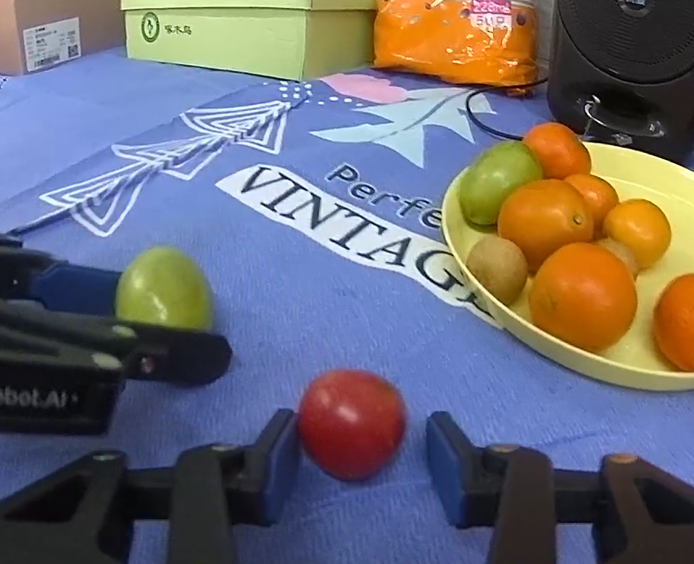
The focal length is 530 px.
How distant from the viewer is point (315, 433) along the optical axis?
0.473ft

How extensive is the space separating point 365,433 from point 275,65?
389 mm

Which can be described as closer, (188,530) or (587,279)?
(188,530)

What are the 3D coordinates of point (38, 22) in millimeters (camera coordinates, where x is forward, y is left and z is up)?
(534, 385, 324)

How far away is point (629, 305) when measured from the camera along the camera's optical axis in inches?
6.94

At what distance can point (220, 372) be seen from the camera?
184mm

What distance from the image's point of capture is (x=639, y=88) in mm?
315

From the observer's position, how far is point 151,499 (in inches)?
3.27

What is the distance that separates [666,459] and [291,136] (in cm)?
29.8

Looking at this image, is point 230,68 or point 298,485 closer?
point 298,485

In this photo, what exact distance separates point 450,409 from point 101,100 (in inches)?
16.51

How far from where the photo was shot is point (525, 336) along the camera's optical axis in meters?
0.195

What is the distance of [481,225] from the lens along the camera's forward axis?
0.258 m

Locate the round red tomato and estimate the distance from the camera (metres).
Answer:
[352,423], 0.142 metres

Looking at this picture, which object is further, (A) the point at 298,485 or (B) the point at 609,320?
(B) the point at 609,320

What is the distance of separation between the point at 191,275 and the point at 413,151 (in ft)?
0.623

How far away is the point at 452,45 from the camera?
415mm

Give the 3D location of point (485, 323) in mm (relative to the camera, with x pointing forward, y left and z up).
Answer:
(211, -56, -17)
